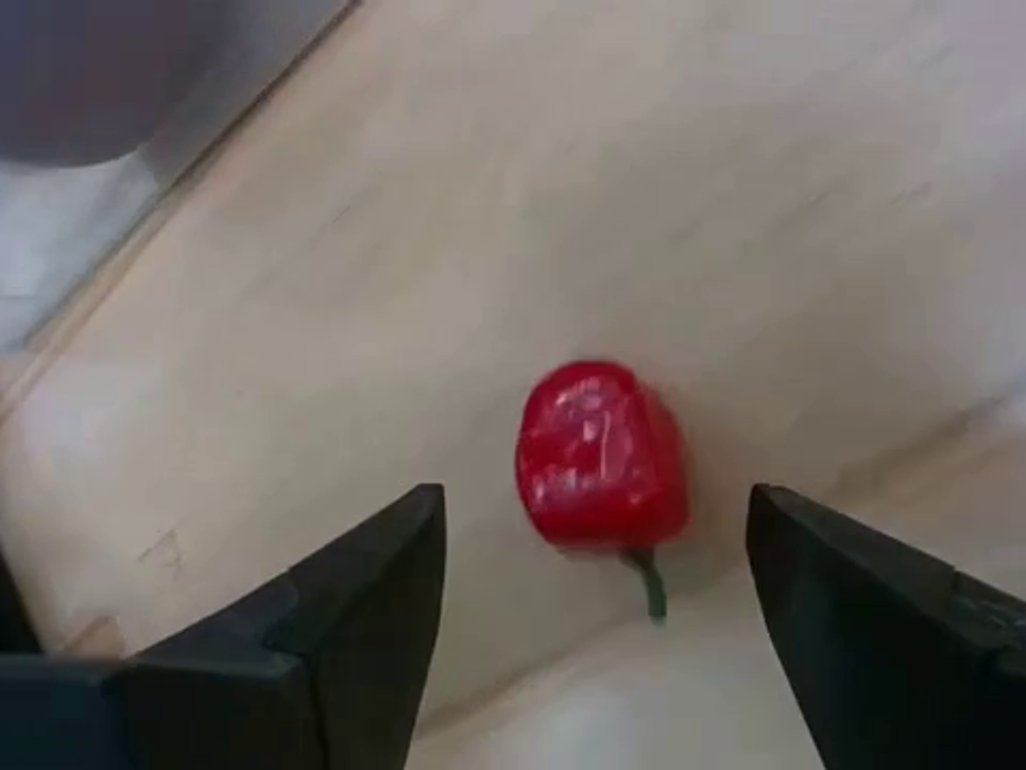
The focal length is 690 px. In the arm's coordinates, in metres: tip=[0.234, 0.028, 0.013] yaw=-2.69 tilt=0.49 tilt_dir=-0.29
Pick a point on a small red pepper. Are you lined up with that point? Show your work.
Small red pepper: at (599, 448)
Where the gripper would land: (605, 508)
Gap right in the picture ≈ -0.001 m
Gap up in the picture ≈ 0.009 m
Picture right, in the arm's axes = (cos(yaw), sin(yaw)) = (cos(-2.69), sin(-2.69)) = (-0.900, -0.436)
Picture up, in the arm's axes = (-sin(yaw), cos(yaw)) = (0.436, -0.900)
Move = gap right × picture right + gap up × picture up = -0.001 × (-0.900, -0.436) + 0.009 × (0.436, -0.900) = (0.005, -0.008) m
Target = tip + move = (0.234, 0.028) + (0.005, -0.008) = (0.239, 0.020) m
Length of the move = √(0.005² + (-0.008)²) = 0.009 m
Lined up (within 0.02 m)? 0.009 < 0.02, so yes
